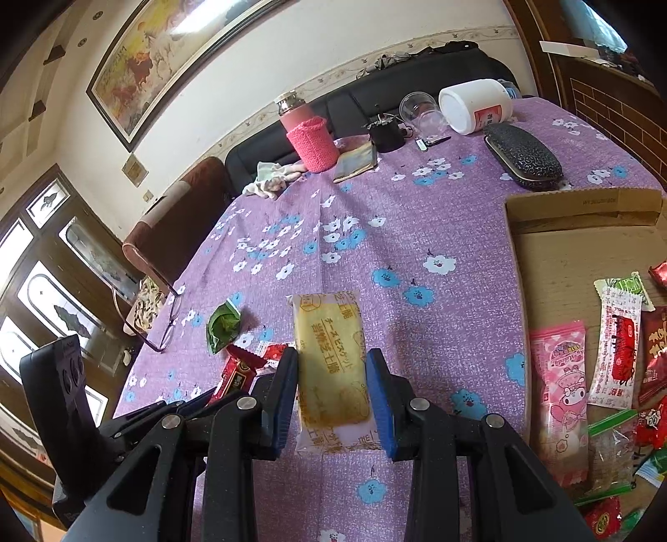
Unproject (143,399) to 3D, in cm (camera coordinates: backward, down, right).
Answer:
(-30.9, 18.2, -30.6)

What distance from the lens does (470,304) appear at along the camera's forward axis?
0.167 m

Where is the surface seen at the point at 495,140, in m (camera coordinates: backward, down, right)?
(-0.223, -0.178, 0.201)

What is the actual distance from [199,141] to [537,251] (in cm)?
213.3

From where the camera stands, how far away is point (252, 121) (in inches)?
56.31

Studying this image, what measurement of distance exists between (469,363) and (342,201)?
0.884 feet

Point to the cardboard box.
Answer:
(584, 217)

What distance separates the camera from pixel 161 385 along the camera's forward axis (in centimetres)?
30.6

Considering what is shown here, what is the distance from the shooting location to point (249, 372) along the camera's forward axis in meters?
0.184

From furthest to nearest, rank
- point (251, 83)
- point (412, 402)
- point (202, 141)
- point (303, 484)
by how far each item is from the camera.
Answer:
1. point (202, 141)
2. point (251, 83)
3. point (303, 484)
4. point (412, 402)

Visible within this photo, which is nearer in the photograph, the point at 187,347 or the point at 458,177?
the point at 458,177

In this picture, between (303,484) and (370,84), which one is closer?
(303,484)

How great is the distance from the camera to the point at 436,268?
0.664 ft

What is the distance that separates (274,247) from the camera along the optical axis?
1.252 ft

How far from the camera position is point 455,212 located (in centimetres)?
23.0

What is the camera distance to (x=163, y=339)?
389mm

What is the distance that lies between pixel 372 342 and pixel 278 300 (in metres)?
0.135

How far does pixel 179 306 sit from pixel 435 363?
0.449 metres
